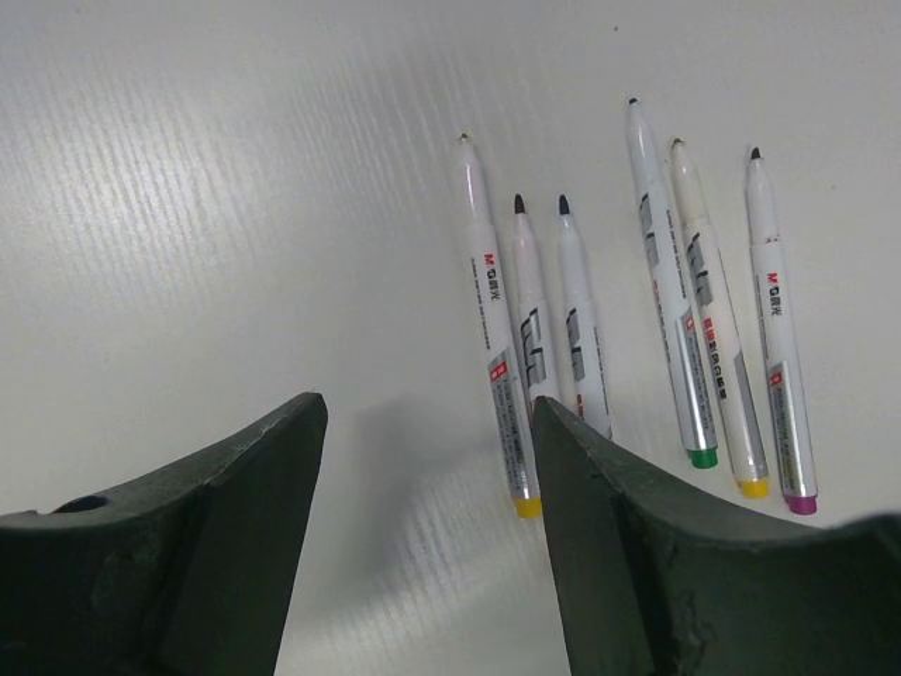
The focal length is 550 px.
Could a small leftward step, from the camera's view, help line the gripper up with the thin white pen near (593, 409)?
Answer: no
If the gripper and the thin white pen near (593, 409) were listed in the camera's left-to-right order, would the thin white pen near (593, 409) come first?
Answer: no
